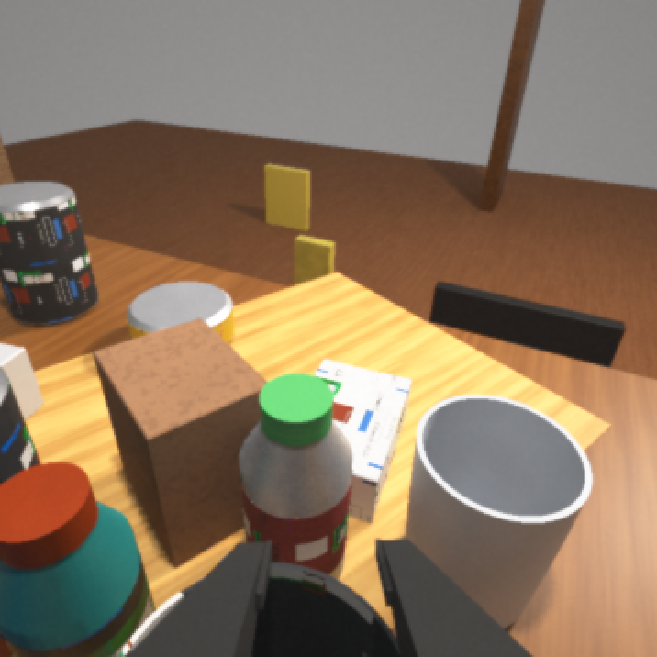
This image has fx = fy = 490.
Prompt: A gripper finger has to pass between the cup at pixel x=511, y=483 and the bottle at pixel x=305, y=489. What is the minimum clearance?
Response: ~1.1 inches

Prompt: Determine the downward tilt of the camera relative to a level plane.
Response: ~32 degrees

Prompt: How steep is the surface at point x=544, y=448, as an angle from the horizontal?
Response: ~88 degrees

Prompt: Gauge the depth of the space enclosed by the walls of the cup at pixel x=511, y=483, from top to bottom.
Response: ~3.0 inches

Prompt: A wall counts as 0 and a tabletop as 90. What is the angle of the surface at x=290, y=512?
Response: ~0 degrees

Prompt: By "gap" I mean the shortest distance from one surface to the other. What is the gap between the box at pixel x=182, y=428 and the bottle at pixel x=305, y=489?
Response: ~0.2 inches

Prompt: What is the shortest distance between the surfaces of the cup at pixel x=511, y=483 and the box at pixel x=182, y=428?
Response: ~2.7 inches

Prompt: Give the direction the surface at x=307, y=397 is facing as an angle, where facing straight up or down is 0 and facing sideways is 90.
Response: ~0 degrees

